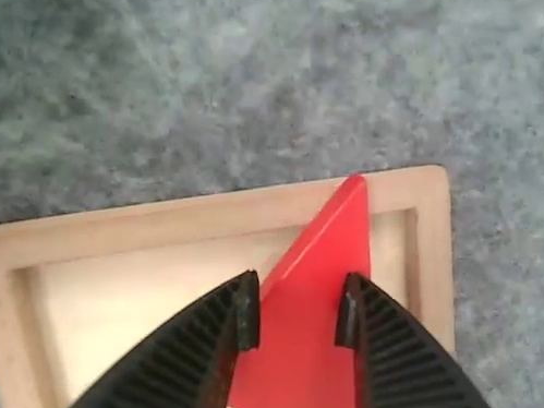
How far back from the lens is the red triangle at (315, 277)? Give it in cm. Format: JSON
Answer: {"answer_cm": 12.6}
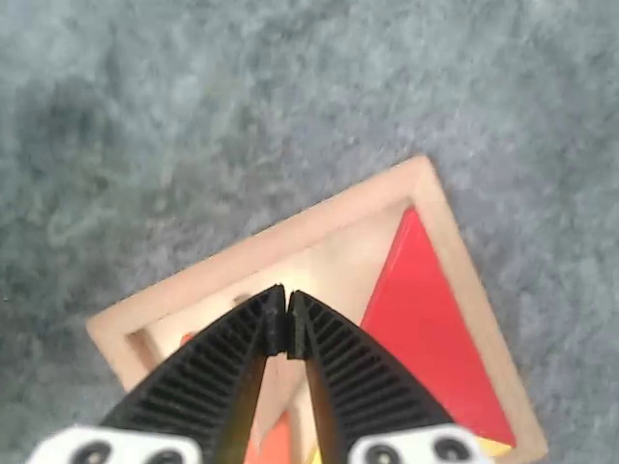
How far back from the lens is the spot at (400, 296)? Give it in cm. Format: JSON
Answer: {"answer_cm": 14.9}
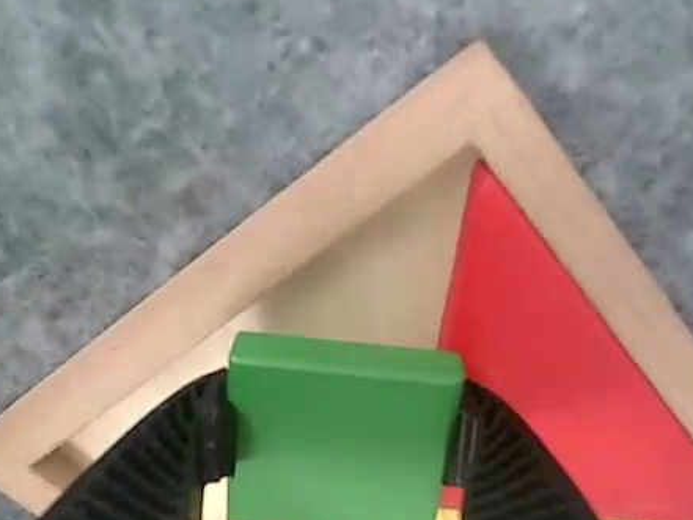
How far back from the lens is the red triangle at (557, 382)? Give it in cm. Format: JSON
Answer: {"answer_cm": 12.8}
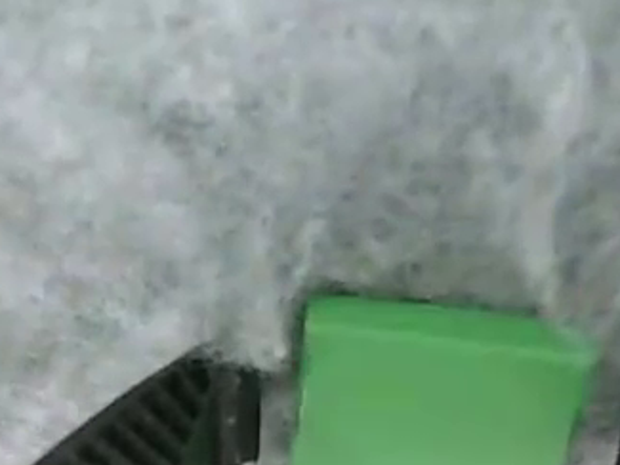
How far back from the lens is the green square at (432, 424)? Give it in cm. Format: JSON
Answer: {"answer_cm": 11.1}
